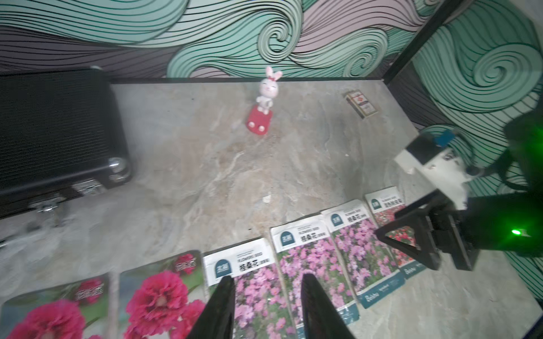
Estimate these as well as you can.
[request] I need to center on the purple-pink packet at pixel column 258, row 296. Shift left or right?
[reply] left
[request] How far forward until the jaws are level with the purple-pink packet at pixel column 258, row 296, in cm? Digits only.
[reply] 12.1
